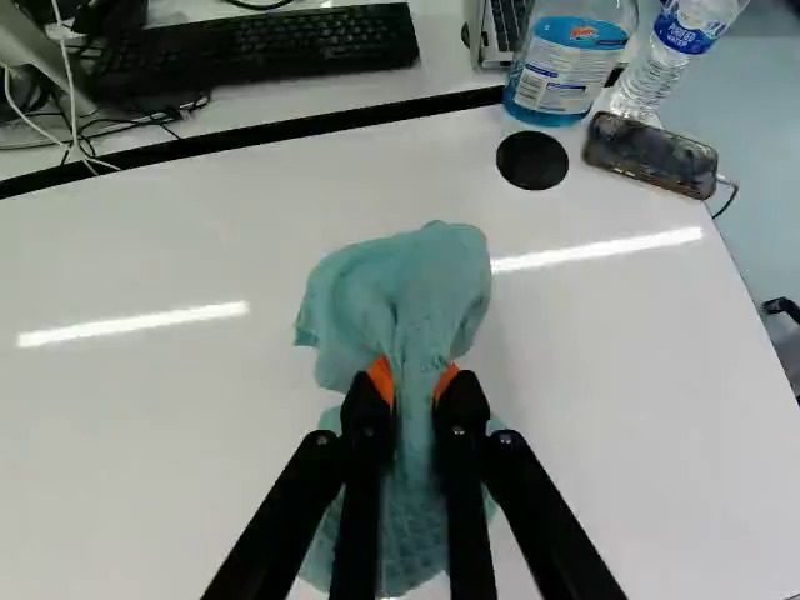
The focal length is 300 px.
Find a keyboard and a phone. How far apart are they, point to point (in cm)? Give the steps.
Keyboard: at (190, 56), depth ≈ 38.2 cm
Phone: at (626, 146), depth ≈ 36.5 cm
Gap in the image plane ≈ 57.3 cm
Depth gap = 38.2 − 36.5 = 1.7 cm
Total distance = √(gap in the image plane² + depth gap²) = √(57.3² + 1.7²) = 57.3 cm
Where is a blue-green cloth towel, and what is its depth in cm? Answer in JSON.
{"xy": [404, 296], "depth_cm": 13.7}
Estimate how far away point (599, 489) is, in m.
0.276
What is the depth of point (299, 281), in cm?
33.5
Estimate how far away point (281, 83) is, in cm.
40.8
